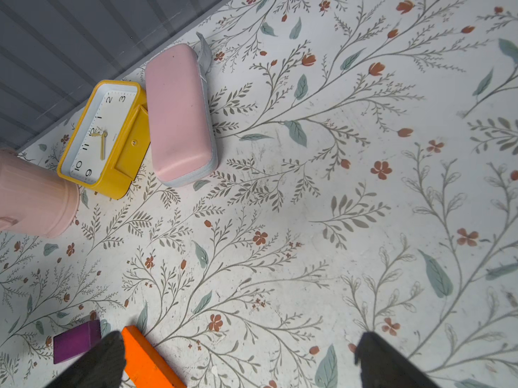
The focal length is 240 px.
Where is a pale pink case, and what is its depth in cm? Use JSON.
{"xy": [178, 114], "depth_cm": 27.2}
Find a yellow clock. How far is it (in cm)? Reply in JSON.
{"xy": [106, 137], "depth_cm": 32.8}
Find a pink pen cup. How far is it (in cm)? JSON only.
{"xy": [14, 191], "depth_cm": 28.4}
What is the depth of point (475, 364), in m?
0.167
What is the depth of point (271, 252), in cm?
23.9
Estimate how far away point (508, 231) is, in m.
0.179
